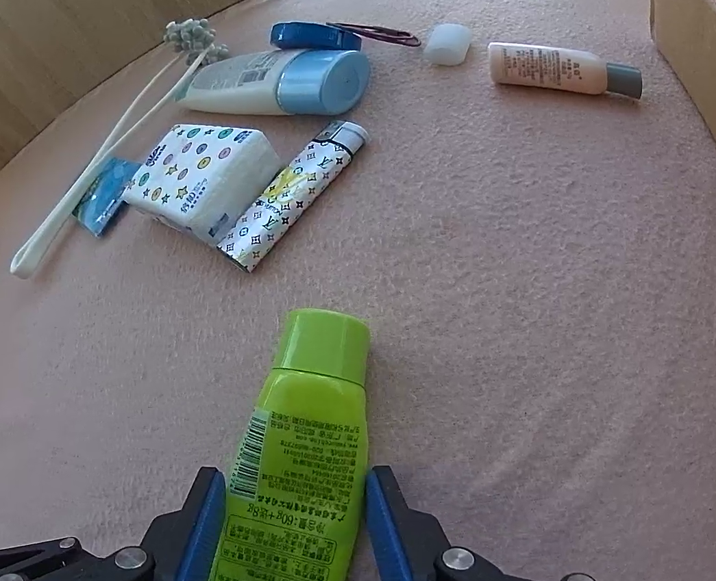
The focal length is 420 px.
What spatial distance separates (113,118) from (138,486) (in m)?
0.345

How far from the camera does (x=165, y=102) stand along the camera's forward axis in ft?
0.869

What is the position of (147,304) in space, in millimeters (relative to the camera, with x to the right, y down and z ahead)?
(-103, 4, 190)

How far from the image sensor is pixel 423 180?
0.166 metres

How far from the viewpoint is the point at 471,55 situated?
195 millimetres

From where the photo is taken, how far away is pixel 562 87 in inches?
6.38

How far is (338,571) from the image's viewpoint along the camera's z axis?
3.92 inches

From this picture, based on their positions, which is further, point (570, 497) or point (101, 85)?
point (101, 85)

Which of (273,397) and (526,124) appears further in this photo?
(526,124)

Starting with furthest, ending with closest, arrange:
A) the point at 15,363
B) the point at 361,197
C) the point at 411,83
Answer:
the point at 15,363 → the point at 411,83 → the point at 361,197

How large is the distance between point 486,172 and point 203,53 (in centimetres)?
24.4

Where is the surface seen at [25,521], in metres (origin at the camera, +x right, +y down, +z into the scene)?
(-0.191, 0.127, 0.159)

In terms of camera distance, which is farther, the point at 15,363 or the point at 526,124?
the point at 15,363

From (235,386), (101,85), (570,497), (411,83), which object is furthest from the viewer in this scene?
(101,85)

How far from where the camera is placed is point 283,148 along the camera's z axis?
205 mm

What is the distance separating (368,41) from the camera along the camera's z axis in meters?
0.231

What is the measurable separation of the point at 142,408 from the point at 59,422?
0.071 m

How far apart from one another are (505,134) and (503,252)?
59 mm

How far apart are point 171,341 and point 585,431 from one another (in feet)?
0.544

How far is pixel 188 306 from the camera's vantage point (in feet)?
0.587

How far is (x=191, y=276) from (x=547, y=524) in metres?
0.175

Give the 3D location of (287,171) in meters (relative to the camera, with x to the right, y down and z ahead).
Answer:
(-0.029, -0.053, 0.181)

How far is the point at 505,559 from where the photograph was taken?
0.317 ft
